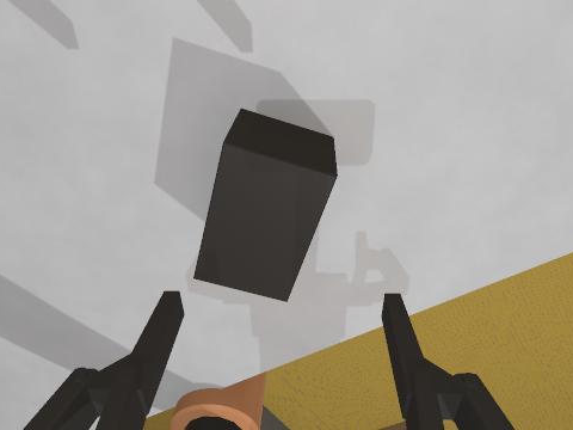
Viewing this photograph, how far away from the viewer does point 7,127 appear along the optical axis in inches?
10.56

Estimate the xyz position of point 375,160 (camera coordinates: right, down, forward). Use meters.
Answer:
(0.059, -0.036, 0.263)

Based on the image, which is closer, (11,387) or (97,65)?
(97,65)

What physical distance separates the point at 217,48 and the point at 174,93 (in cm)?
3.9

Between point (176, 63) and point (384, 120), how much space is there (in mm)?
130

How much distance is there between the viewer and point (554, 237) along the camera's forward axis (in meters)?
0.28

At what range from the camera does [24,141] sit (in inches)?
10.74

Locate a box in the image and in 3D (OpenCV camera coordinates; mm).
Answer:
(265, 204), at (-11, -5, 220)

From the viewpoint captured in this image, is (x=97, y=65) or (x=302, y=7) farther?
(x=97, y=65)

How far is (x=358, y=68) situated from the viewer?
0.23m

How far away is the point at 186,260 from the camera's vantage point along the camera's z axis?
318mm

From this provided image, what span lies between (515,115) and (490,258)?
11.1cm

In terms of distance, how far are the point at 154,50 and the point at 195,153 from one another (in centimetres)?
6.5

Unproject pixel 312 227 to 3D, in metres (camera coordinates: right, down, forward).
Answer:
(0.015, 0.007, 0.226)

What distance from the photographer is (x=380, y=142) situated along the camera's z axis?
0.842 feet

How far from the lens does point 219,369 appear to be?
0.39 metres

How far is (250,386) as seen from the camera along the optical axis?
41.9cm
